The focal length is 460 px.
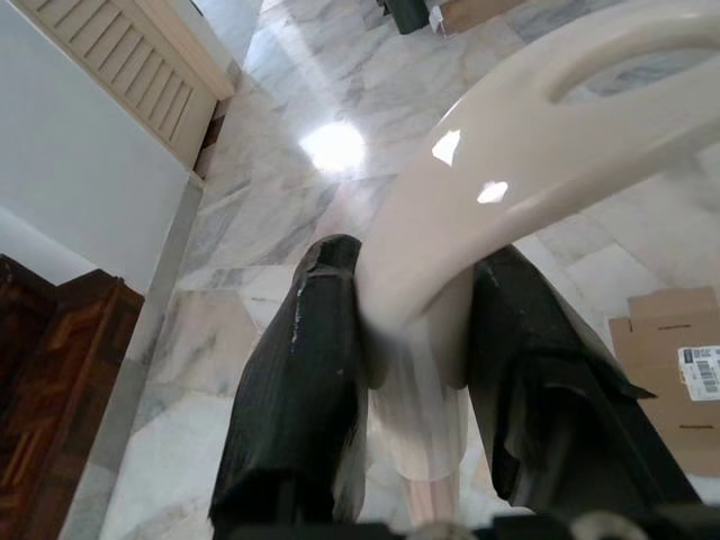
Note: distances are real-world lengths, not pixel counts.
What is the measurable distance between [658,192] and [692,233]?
10.3cm

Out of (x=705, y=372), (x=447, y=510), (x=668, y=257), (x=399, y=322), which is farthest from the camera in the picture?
(x=668, y=257)

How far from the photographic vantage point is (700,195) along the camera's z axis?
826 mm

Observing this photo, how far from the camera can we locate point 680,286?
765mm

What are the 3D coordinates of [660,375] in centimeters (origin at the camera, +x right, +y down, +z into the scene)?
(44.4, 16.5, 66.6)

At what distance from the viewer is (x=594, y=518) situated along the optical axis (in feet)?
0.256

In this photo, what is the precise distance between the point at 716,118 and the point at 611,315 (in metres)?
0.830

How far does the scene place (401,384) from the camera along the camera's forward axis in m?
0.077

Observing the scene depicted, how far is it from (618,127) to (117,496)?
1.335m

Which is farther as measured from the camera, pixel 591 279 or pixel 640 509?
pixel 591 279

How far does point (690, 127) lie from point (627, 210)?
0.930m

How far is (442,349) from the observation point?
0.241 ft

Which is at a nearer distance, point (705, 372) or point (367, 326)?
point (367, 326)

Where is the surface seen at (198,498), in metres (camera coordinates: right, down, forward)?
(-0.343, 0.504, 0.969)

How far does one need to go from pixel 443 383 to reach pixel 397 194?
36mm

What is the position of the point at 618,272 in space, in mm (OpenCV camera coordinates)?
(469, 18, 819)

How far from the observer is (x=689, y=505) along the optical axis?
7.5 centimetres

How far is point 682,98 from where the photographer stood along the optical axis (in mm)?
67

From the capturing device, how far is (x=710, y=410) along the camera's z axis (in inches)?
24.26

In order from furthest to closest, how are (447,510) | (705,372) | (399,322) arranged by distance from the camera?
(705,372), (447,510), (399,322)

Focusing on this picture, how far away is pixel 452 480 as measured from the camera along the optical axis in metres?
0.119

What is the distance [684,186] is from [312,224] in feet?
2.885

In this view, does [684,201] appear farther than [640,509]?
Yes
